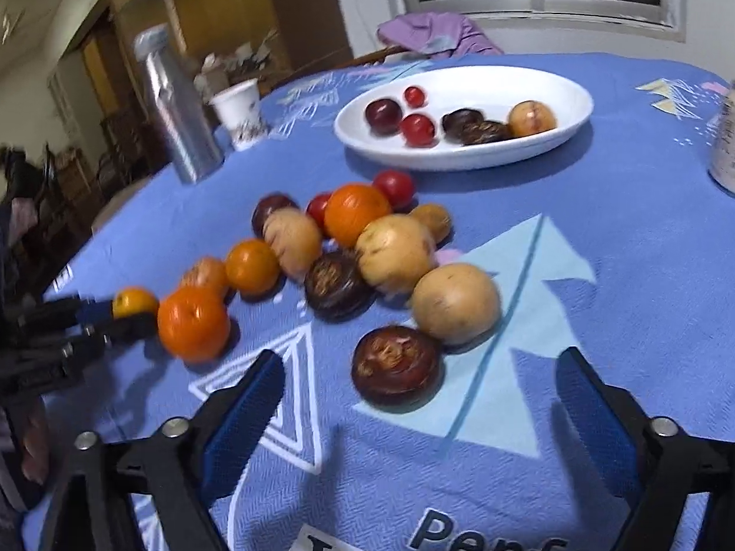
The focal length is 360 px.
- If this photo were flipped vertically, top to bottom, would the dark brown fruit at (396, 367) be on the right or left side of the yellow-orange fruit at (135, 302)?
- Right
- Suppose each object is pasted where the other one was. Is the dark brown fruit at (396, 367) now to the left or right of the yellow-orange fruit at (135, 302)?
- Left
